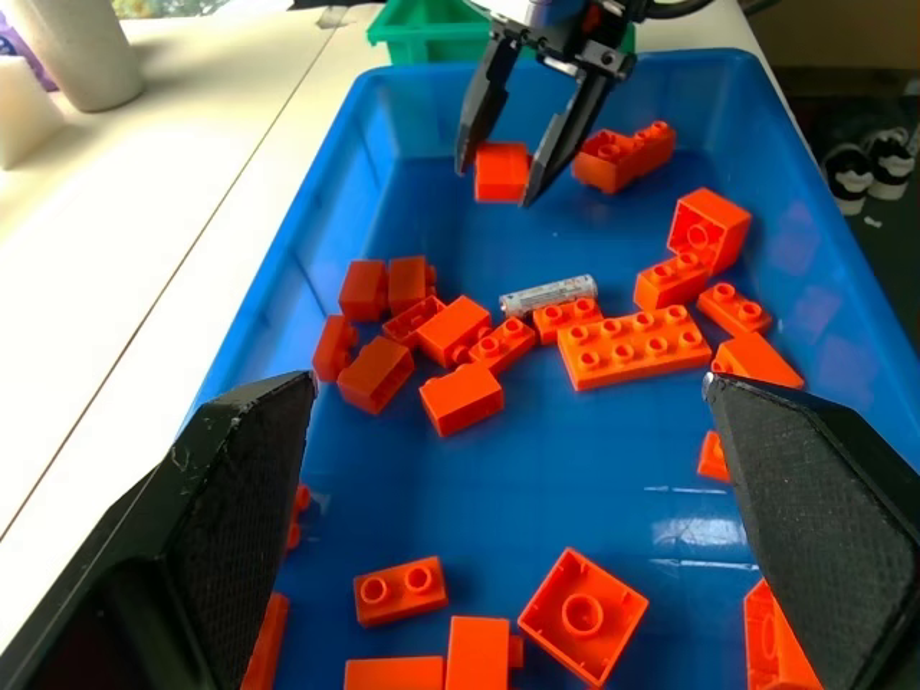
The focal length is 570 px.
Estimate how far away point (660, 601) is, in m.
0.18
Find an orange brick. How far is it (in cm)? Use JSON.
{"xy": [397, 592], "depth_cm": 18.5}
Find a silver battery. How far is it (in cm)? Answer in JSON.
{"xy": [519, 302], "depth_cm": 25.8}
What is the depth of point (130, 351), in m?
0.29
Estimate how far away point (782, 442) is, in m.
0.08
